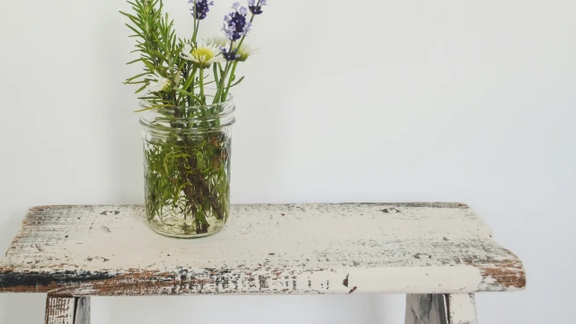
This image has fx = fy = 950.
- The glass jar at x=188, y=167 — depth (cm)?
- 84.0 centimeters
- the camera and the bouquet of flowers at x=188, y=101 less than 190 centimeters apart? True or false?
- true
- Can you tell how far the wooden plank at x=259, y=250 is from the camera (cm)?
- 83.0 centimeters
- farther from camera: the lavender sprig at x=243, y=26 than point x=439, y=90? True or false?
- false
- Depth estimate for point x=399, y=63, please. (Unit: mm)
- 999 millimeters
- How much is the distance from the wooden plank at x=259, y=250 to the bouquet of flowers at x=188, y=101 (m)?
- 0.147 meters
